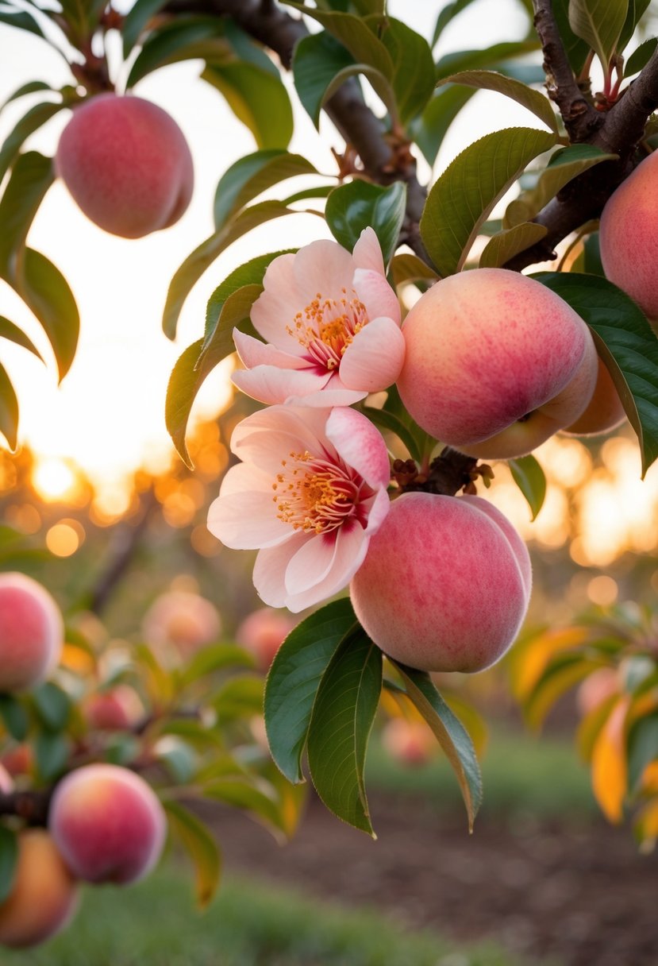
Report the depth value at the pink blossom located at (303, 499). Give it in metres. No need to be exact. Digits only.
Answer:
0.54
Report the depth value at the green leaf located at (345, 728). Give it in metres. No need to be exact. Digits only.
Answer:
0.55
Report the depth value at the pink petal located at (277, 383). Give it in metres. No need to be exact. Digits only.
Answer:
0.49
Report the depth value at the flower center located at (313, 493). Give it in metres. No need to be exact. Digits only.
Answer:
0.53
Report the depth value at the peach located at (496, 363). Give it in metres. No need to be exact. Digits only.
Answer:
0.50
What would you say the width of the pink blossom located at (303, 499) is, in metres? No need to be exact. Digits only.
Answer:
0.08
